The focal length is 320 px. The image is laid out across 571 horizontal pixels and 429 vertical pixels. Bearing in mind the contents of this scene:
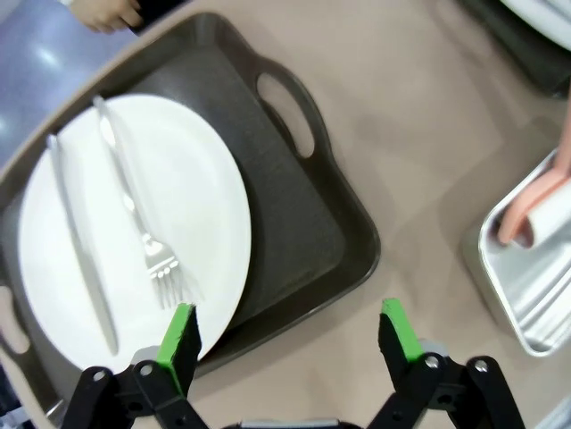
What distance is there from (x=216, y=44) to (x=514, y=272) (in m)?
0.347

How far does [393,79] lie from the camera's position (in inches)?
10.30

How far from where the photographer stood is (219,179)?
0.246 m

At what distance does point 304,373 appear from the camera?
0.244m

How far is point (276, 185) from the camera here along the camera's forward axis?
0.261m

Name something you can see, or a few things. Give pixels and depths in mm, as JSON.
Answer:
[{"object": "knife", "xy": [80, 250], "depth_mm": 265}, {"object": "fork", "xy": [135, 214], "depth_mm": 259}]

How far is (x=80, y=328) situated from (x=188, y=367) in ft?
0.689

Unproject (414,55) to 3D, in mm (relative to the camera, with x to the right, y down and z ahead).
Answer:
(122, -154, 262)

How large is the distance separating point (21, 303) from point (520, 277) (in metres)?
0.517

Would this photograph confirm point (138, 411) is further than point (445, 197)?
No

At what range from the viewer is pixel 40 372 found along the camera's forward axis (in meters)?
0.264

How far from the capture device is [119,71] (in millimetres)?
270

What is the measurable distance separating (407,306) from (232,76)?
251 mm

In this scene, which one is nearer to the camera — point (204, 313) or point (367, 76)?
point (204, 313)

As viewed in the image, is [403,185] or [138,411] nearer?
[138,411]

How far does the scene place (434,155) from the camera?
251 mm

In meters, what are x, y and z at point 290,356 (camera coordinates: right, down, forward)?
(0.005, 0.110, 0.247)

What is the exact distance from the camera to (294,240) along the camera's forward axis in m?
0.255
